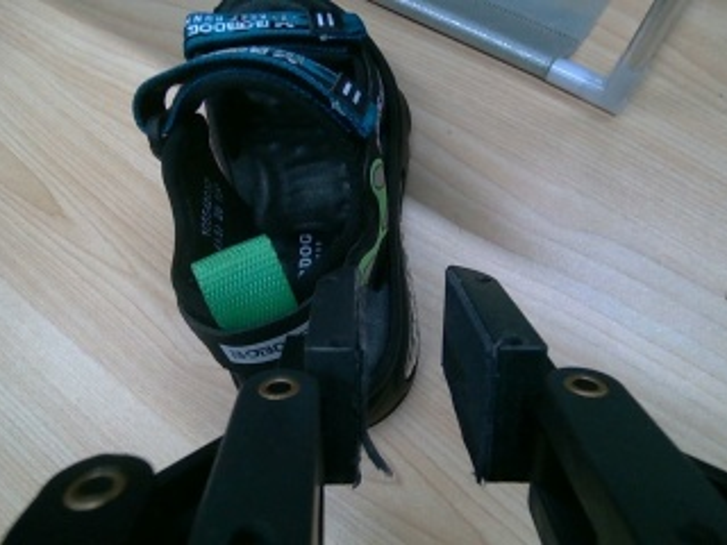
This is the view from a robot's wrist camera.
As for the spot at (x=364, y=200) and the spot at (x=78, y=437), the farther away is the spot at (x=78, y=437).
From where the picture was taken, the spot at (x=60, y=339) is about 214mm away.
The distance from the camera to the spot at (x=119, y=200) is 232mm.
The spot at (x=448, y=405) lies at roughly 191mm from the camera.
The camera depth at the spot at (x=548, y=107) is 226mm.
